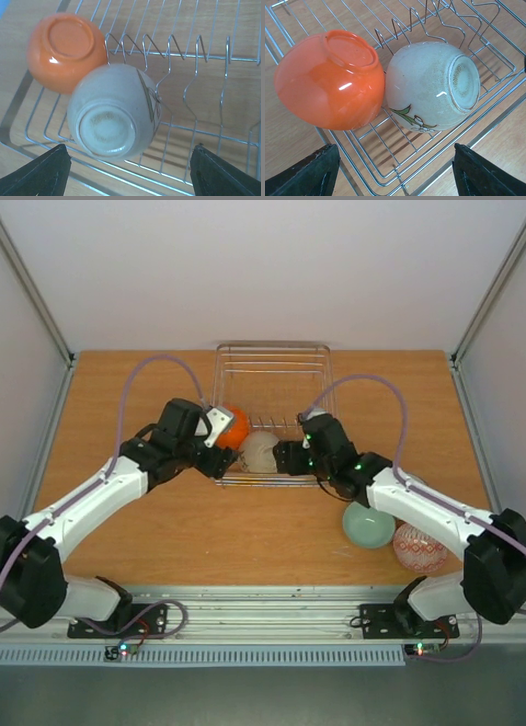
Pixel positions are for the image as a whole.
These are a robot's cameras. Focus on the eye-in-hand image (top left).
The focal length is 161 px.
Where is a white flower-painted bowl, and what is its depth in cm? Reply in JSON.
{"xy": [114, 110], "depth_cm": 14.6}
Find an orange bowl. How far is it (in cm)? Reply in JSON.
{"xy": [65, 49], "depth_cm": 19.3}
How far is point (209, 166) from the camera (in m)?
0.072
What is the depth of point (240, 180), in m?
0.056
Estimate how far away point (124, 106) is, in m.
0.148
